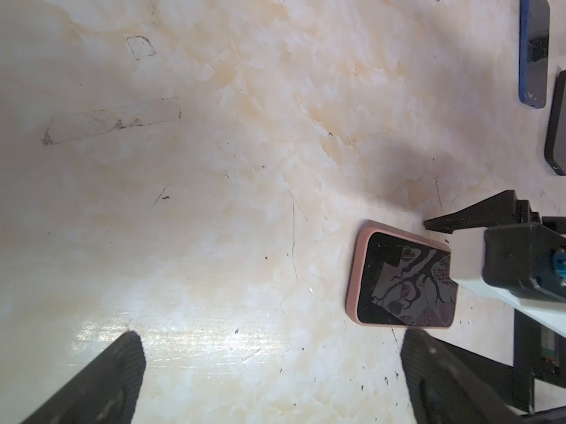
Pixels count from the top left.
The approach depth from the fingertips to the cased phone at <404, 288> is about 0.135 m.
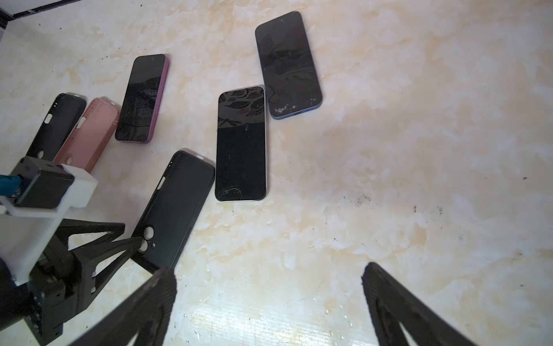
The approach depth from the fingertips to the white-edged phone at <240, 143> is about 0.183 m.
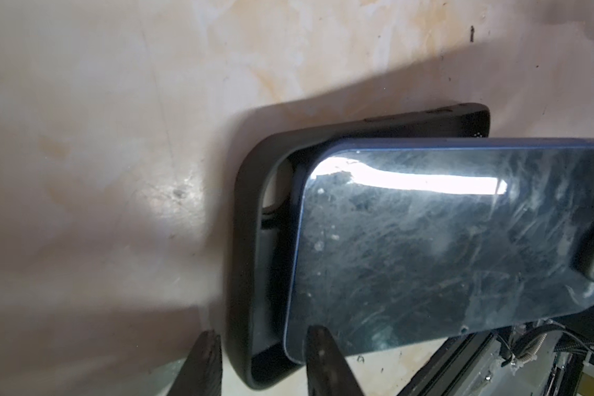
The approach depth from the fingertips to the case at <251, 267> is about 0.009 m.
